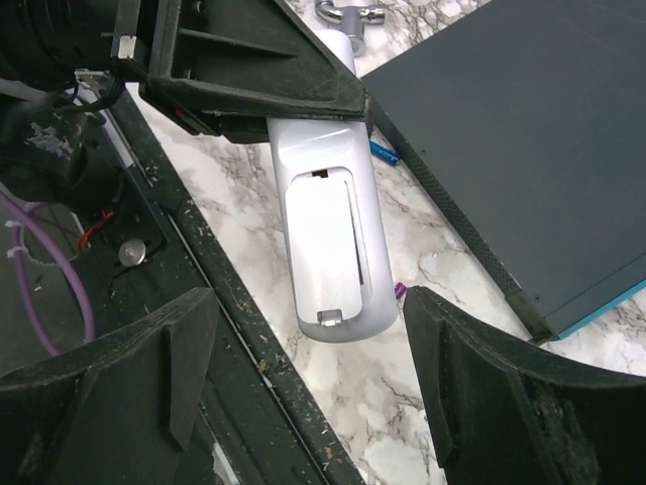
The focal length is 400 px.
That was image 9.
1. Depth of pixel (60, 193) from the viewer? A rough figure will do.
35 cm
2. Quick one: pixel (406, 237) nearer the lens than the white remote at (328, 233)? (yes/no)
no
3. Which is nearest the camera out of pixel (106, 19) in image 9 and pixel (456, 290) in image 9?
pixel (106, 19) in image 9
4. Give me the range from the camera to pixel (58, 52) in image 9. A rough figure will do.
19 cm
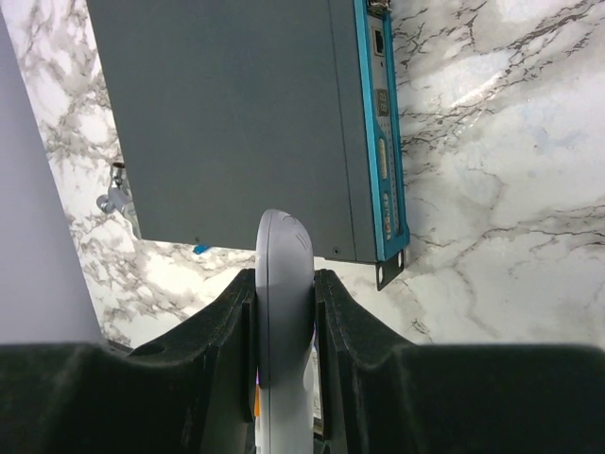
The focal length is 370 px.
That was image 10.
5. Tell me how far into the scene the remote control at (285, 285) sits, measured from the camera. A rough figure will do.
13 cm
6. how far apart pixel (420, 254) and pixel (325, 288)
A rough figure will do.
17 cm
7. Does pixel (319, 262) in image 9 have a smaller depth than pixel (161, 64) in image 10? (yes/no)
yes
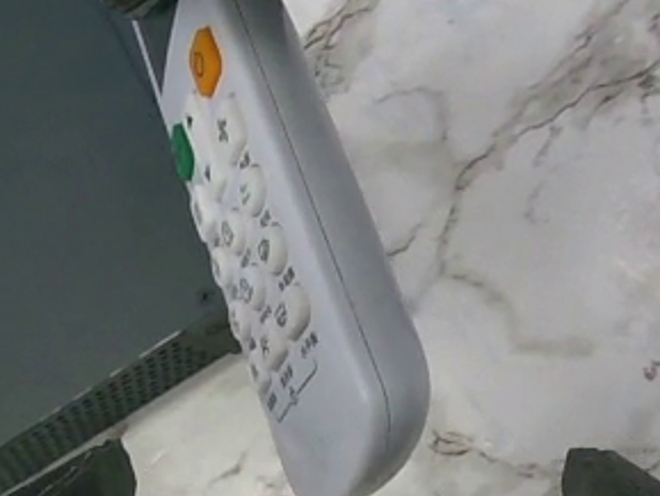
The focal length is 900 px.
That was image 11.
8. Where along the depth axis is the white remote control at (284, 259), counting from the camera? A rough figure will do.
14 cm
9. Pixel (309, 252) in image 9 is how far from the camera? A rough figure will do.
16 cm
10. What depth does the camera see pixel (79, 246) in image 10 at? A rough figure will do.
64 cm
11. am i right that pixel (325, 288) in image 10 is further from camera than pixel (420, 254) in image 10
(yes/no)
no
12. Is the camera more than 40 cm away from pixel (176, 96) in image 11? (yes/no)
no
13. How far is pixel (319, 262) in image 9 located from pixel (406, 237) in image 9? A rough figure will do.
23 cm
